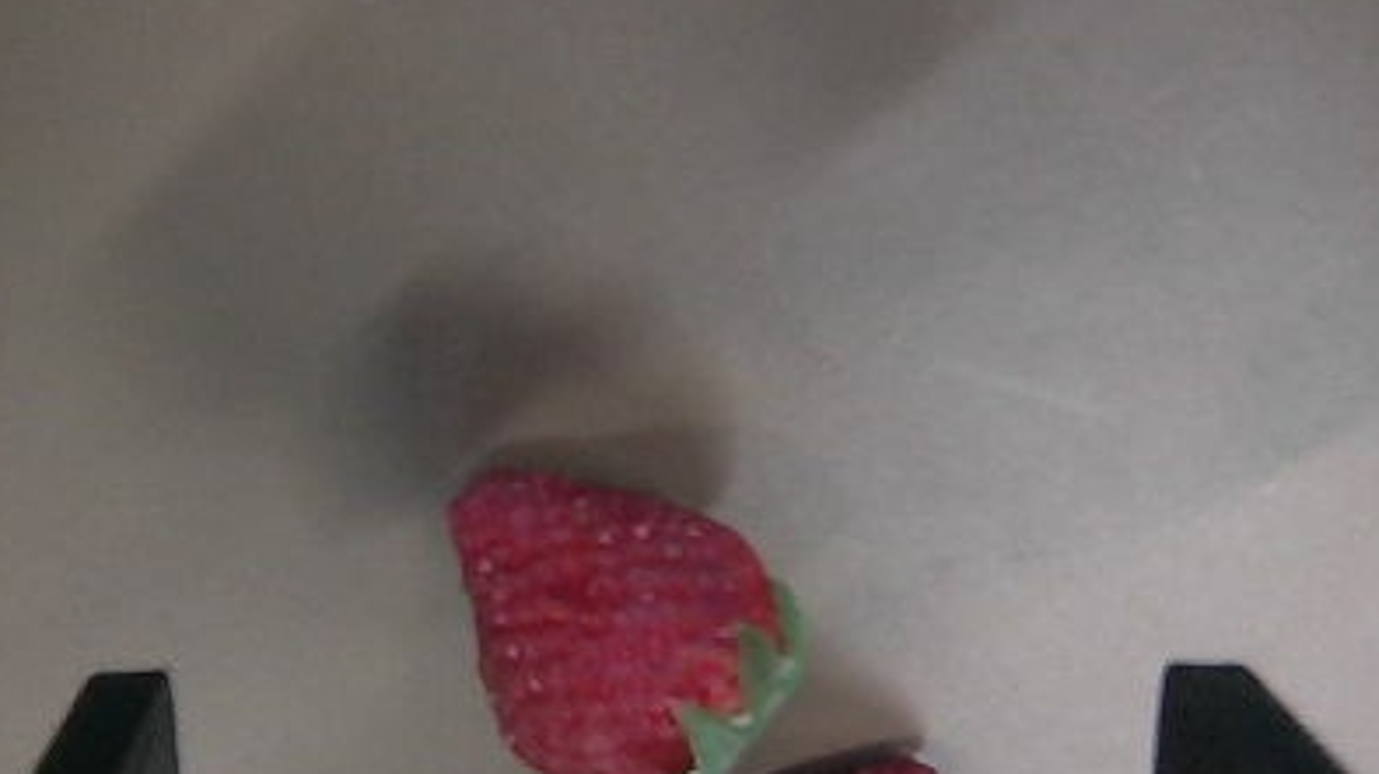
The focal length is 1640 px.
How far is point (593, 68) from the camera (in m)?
0.16
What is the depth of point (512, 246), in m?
0.17
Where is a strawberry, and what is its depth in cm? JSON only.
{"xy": [635, 628], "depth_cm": 18.0}
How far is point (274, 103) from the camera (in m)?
0.16
